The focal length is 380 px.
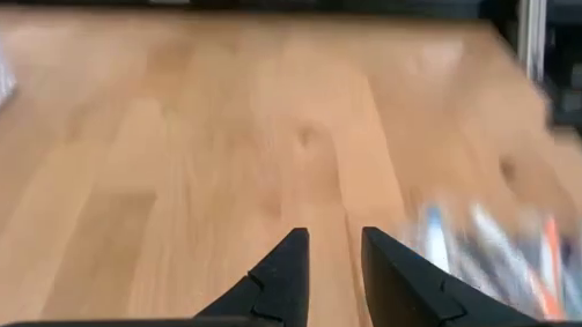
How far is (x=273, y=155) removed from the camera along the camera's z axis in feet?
1.032

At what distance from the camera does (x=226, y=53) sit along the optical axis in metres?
0.419

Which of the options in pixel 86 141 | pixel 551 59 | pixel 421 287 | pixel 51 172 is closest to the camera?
pixel 421 287

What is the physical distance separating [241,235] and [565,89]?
0.556 metres

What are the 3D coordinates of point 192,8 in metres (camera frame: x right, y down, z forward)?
(-0.123, -0.194, 0.476)

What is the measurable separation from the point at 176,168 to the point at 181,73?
0.437 feet

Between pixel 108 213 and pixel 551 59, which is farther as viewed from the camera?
pixel 551 59

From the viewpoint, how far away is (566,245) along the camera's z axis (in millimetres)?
257

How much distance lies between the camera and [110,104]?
0.350 m

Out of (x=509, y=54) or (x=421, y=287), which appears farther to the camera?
(x=509, y=54)

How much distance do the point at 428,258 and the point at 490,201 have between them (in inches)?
3.89

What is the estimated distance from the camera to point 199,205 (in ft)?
0.905

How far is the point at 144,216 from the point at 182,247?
40 millimetres

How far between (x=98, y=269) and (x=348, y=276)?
160 millimetres

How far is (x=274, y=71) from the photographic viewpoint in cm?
40.1

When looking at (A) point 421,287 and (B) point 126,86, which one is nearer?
(A) point 421,287

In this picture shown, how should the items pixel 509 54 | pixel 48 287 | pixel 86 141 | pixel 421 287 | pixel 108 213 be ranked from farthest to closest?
pixel 509 54 > pixel 86 141 > pixel 108 213 > pixel 48 287 > pixel 421 287

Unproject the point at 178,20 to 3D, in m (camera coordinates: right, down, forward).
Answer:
(-0.137, -0.175, 0.465)

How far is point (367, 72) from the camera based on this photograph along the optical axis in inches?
16.05

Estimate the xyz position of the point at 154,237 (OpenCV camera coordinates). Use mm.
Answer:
(-93, 51, 256)

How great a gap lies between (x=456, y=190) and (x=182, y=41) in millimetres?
333

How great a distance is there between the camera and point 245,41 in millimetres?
439

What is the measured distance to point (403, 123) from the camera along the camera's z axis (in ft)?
1.153
